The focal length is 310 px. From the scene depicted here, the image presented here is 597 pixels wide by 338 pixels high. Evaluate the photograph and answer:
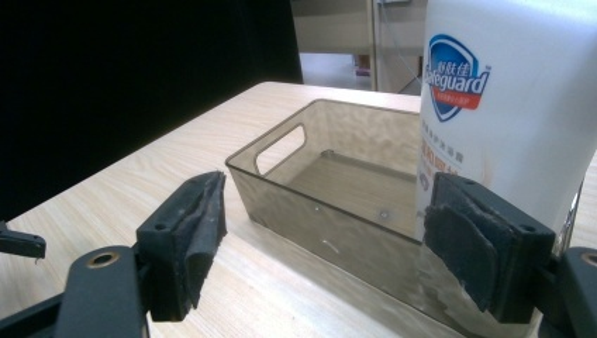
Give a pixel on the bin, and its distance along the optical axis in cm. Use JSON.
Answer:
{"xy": [338, 190], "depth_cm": 35.2}

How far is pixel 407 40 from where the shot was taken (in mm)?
1538

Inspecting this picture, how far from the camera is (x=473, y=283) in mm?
77

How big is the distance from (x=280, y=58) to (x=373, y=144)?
4.092ft

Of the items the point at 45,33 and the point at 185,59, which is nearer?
the point at 45,33

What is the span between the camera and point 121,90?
117.2 cm

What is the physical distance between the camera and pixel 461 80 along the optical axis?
132 millimetres

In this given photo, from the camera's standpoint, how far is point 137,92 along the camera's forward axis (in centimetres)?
122.0

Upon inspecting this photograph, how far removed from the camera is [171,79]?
1317mm

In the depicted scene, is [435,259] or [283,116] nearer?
[435,259]

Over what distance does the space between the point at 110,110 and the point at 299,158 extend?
106.9cm

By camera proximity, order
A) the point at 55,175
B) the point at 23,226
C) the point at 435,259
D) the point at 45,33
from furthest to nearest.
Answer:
the point at 55,175
the point at 45,33
the point at 23,226
the point at 435,259

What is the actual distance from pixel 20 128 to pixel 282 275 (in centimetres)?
112.1

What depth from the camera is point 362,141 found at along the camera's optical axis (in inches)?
14.82

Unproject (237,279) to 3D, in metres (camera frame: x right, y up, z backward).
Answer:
(-0.056, -0.101, -0.279)

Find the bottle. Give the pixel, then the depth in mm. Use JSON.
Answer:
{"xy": [508, 106], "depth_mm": 116}

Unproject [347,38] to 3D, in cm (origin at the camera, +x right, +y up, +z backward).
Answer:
(28.0, 74.4, -174.6)

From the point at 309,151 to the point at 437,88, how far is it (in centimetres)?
25.2

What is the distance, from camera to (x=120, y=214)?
0.40 meters
